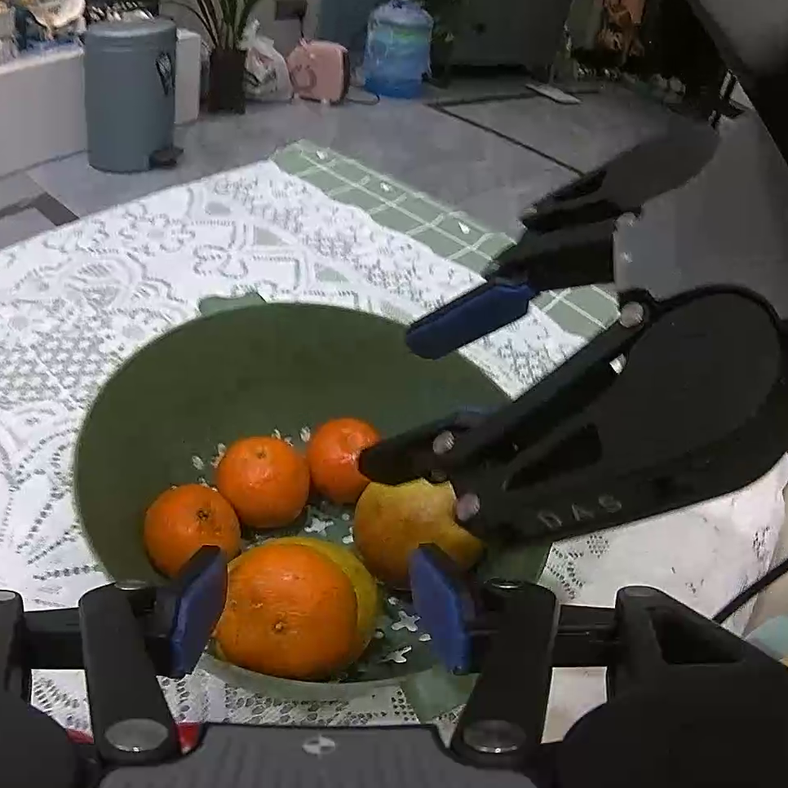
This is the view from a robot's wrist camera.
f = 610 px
If a gripper carried one of them right in front of its camera, which would leave more of the scene visible, the large orange seen at 263,478 or the grey bin seen at 126,54? Answer: the large orange
If a camera held a short fixed distance away must tile images to capture a whole object, which of the large orange seen at 263,478 or the grey bin seen at 126,54 would need fewer tiles? Answer: the large orange
